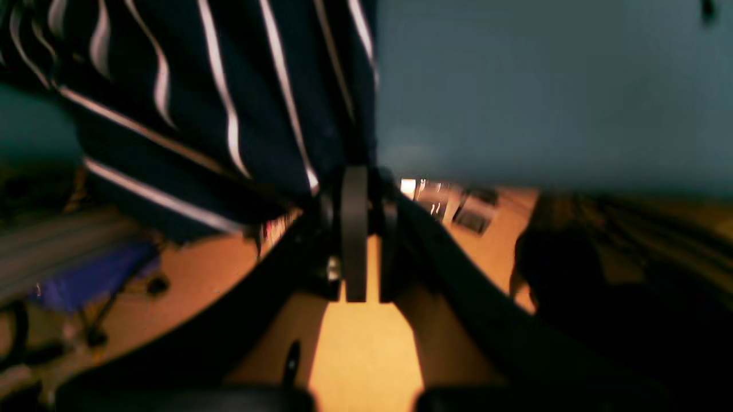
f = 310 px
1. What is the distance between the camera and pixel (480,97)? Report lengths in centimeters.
Approximately 16.9 centimeters.
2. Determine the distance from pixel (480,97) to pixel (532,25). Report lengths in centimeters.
Looks like 4.2 centimeters.
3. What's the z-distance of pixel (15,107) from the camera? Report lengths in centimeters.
Looks like 20.0 centimeters.
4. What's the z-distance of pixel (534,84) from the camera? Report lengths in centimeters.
Looks like 16.4 centimeters.
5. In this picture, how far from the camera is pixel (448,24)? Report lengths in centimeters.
Pixel (448,24) sits about 16.3 centimeters away.
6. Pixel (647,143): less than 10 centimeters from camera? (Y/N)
N
